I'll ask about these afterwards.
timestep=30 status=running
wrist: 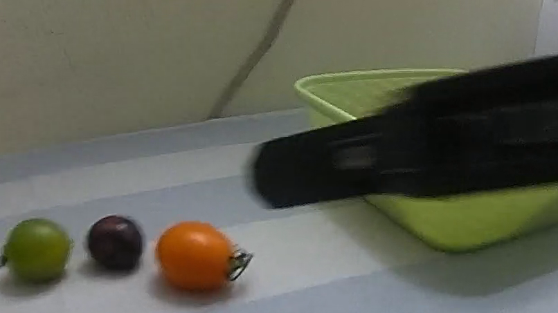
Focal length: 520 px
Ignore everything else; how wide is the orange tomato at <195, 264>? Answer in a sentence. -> It measures about 35 millimeters.
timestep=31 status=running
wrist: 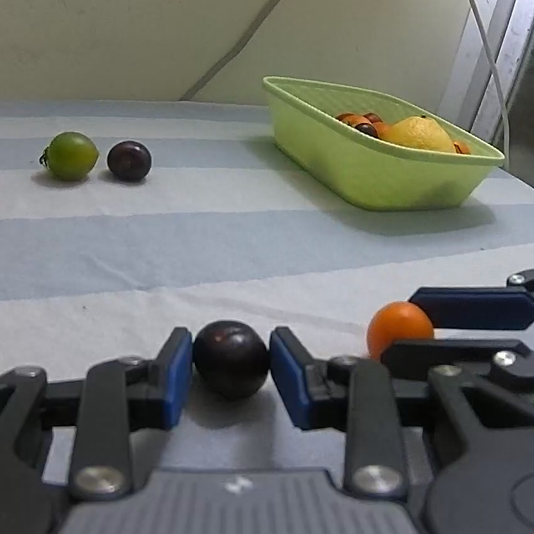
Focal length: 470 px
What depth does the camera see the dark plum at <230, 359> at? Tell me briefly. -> Approximately 146 millimeters.
